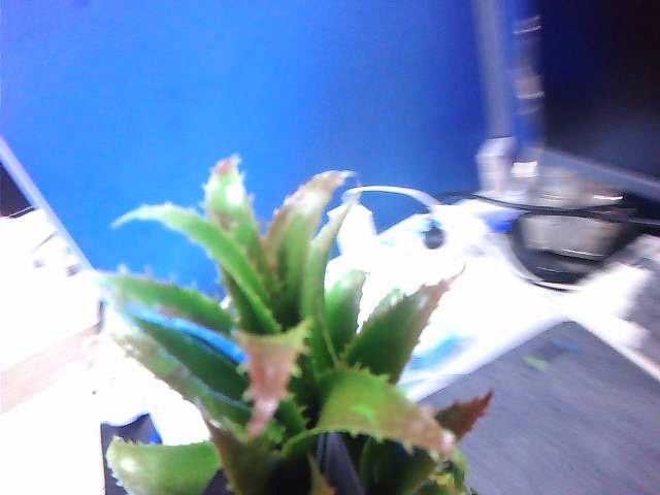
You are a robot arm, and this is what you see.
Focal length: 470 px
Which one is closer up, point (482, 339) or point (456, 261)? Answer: Point (482, 339)
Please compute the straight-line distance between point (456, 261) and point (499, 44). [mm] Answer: 295 mm
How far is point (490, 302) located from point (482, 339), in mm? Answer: 59 mm
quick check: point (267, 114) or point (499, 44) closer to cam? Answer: Point (267, 114)
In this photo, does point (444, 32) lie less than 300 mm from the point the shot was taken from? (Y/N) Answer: N
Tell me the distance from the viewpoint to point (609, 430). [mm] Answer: 360 mm
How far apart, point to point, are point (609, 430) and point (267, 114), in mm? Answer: 451 mm
